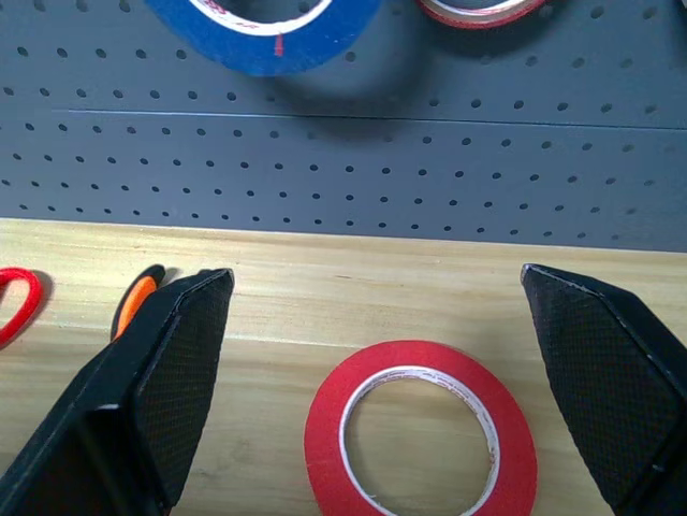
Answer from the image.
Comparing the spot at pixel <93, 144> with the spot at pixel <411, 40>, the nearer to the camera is the spot at pixel <411, 40>.
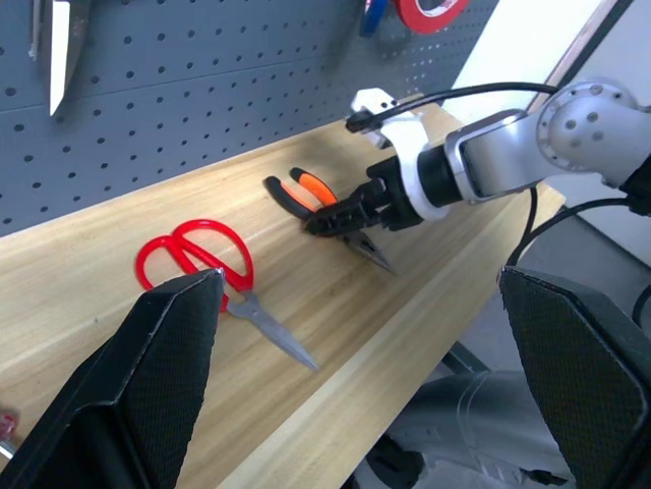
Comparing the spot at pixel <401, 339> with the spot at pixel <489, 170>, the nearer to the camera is the spot at pixel <489, 170>.
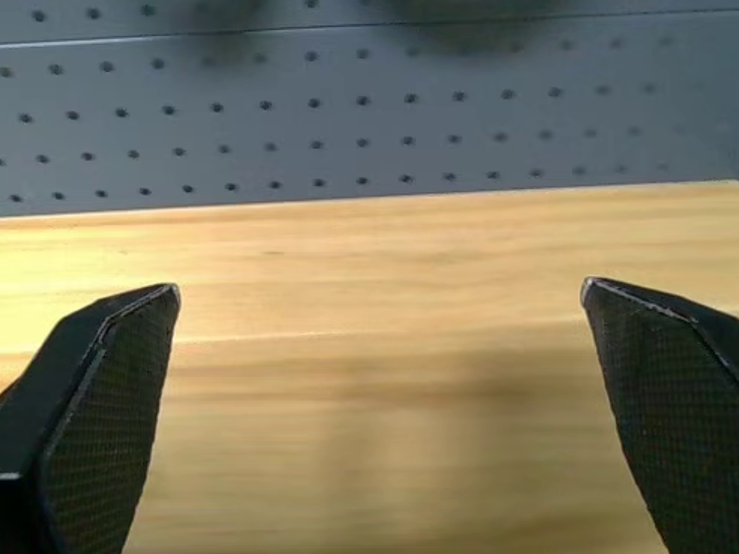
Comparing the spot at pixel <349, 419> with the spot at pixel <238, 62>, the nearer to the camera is the spot at pixel <349, 419>.
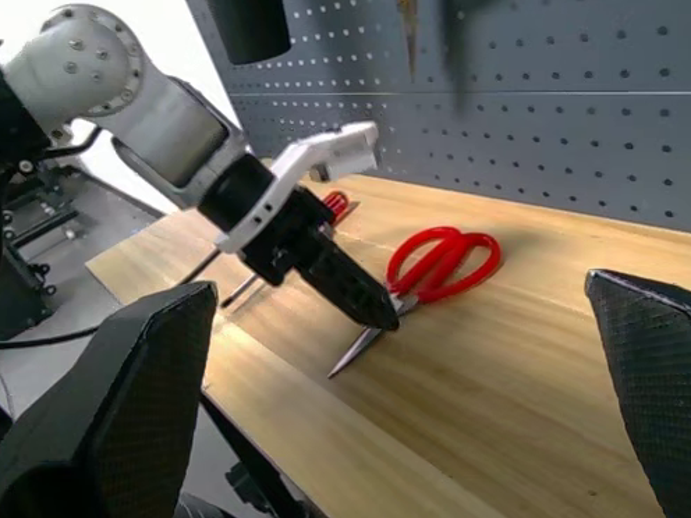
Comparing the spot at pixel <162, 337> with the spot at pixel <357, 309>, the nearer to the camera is the spot at pixel <162, 337>.
